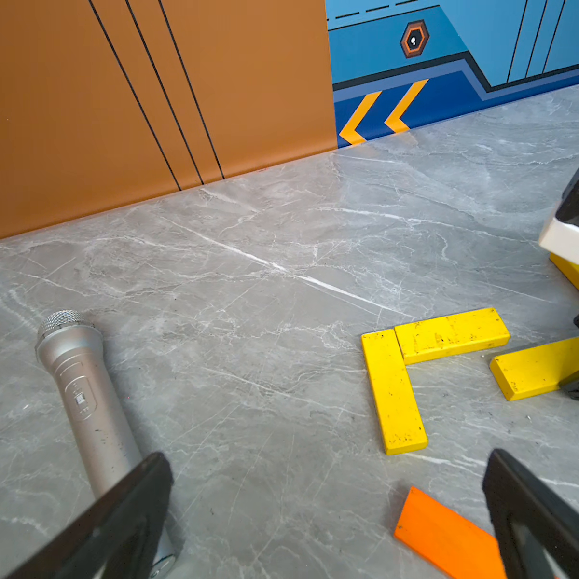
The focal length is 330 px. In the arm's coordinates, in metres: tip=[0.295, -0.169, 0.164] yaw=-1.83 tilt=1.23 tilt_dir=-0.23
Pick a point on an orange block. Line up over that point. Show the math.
Orange block: pixel (450, 541)
Spot straight below the gripper: (348, 546)
Error right in the image ≈ 0.060 m
Error up in the image ≈ -0.001 m
Image right, in the arm's axes = (cos(yaw), sin(yaw)) = (cos(-1.83), sin(-1.83)) = (-0.256, -0.967)
Image up, in the arm's axes = (-sin(yaw), cos(yaw)) = (0.967, -0.256)
Move = error right * image right + error up * image up = 0.060 * (-0.256, -0.967) + (-0.001) * (0.967, -0.256) = (-0.016, -0.058) m
New position = tip + move = (0.295, -0.169) + (-0.016, -0.058) = (0.279, -0.227) m
Distance to move = sqrt((-0.016)^2 + (-0.058)^2) = 0.060 m
Lined up to begin with (within 0.02 m)? 0.060 >= 0.02, so no
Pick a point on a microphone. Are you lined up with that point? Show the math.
Microphone: pixel (70, 342)
Spot straight below the gripper: (348, 546)
Error right in the image ≈ -0.233 m
Error up in the image ≈ 0.131 m
Image right, in the arm's axes = (cos(yaw), sin(yaw)) = (cos(-1.83), sin(-1.83)) = (-0.256, -0.967)
Image up, in the arm's axes = (-sin(yaw), cos(yaw)) = (0.967, -0.256)
Move = error right * image right + error up * image up = -0.233 * (-0.256, -0.967) + 0.131 * (0.967, -0.256) = (0.186, 0.192) m
New position = tip + move = (0.295, -0.169) + (0.186, 0.192) = (0.481, 0.023) m
Distance to move = sqrt(0.186^2 + 0.192^2) = 0.267 m
Lined up (within 0.02 m)? 0.267 >= 0.02, so no
